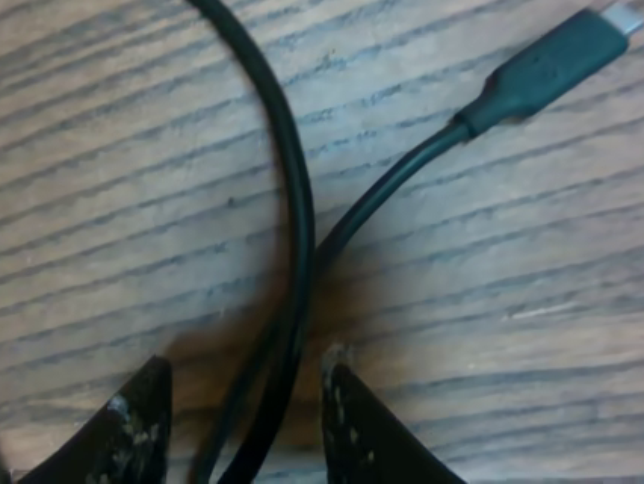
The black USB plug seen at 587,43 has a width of 1.2 cm.
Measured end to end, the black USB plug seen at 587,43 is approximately 4.2 cm.
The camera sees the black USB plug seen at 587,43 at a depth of 10.0 cm.
